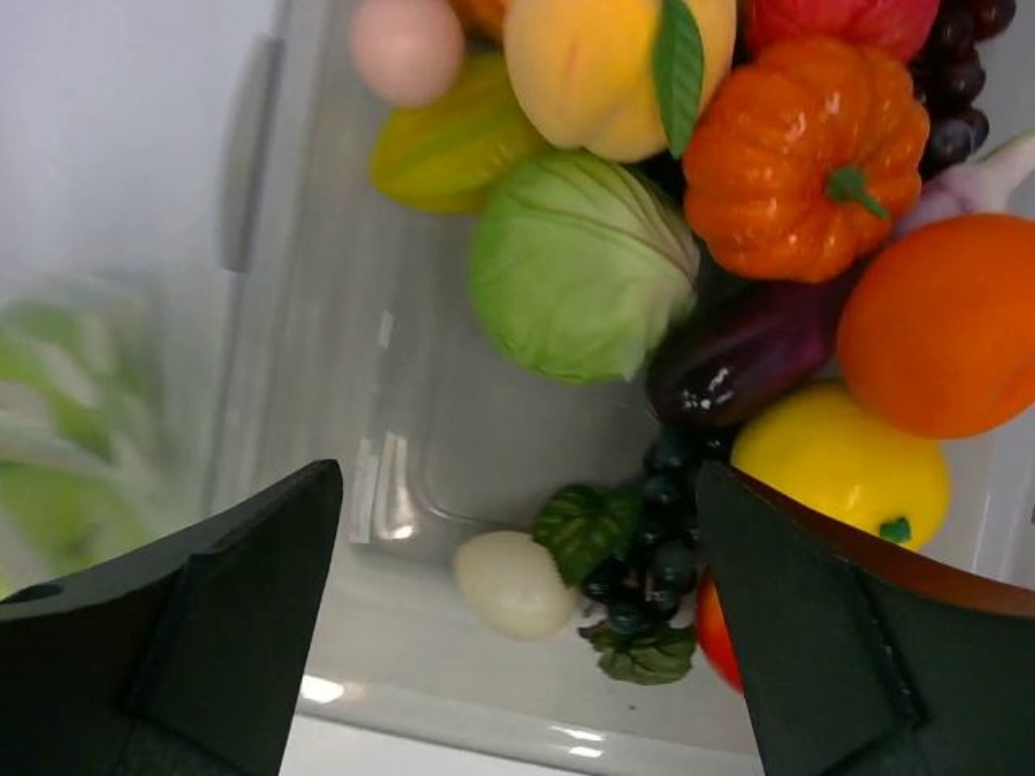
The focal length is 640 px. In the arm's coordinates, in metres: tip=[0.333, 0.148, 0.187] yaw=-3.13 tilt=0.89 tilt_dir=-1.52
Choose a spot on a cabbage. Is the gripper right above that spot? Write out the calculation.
Cabbage: at (584, 257)
Where the gripper would land: (541, 438)
Offset right in the picture ≈ 0.020 m
Offset up in the picture ≈ 0.071 m
Picture right, in the arm's axes = (cos(yaw), sin(yaw)) = (cos(-3.13), sin(-3.13)) = (-1.000, -0.012)
Picture up, in the arm's axes = (-sin(yaw), cos(yaw)) = (0.012, -1.000)
Move = offset right × picture right + offset up × picture up = 0.020 × (-1.000, -0.012) + 0.071 × (0.012, -1.000) = (-0.019, -0.071) m
Goal = tip + move = (0.333, 0.148) + (-0.019, -0.071) = (0.314, 0.077) m
Distance to move = √((-0.019)² + (-0.071)²) = 0.073 m
Lined up (within 0.02 m)? 0.073 ≥ 0.02, so no
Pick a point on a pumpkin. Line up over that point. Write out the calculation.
Pumpkin: at (802, 154)
Where the gripper would land: (541, 438)
Offset right in the picture ≈ 0.087 m
Offset up in the picture ≈ 0.094 m
Picture right, in the arm's axes = (cos(yaw), sin(yaw)) = (cos(-3.13), sin(-3.13)) = (-1.000, -0.012)
Picture up, in the arm's axes = (-sin(yaw), cos(yaw)) = (0.012, -1.000)
Move = offset right × picture right + offset up × picture up = 0.087 × (-1.000, -0.012) + 0.094 × (0.012, -1.000) = (-0.086, -0.095) m
Goal = tip + move = (0.333, 0.148) + (-0.086, -0.095) = (0.247, 0.053) m
Distance to move = √((-0.086)² + (-0.095)²) = 0.128 m
Lined up before the move (within 0.02 m)? 0.128 ≥ 0.02, so no
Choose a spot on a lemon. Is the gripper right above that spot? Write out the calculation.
Lemon: at (817, 445)
Where the gripper would land: (541, 438)
Offset right in the picture ≈ 0.107 m
Offset up in the picture ≈ 0.000 m
Picture right, in the arm's axes = (cos(yaw), sin(yaw)) = (cos(-3.13), sin(-3.13)) = (-1.000, -0.012)
Picture up, in the arm's axes = (-sin(yaw), cos(yaw)) = (0.012, -1.000)
Move = offset right × picture right + offset up × picture up = 0.107 × (-1.000, -0.012) + 0.000 × (0.012, -1.000) = (-0.107, -0.001) m
Goal = tip + move = (0.333, 0.148) + (-0.107, -0.001) = (0.226, 0.147) m
Distance to move = √((-0.107)² + (-0.001)²) = 0.107 m
Lined up (within 0.02 m)? 0.107 ≥ 0.02, so no
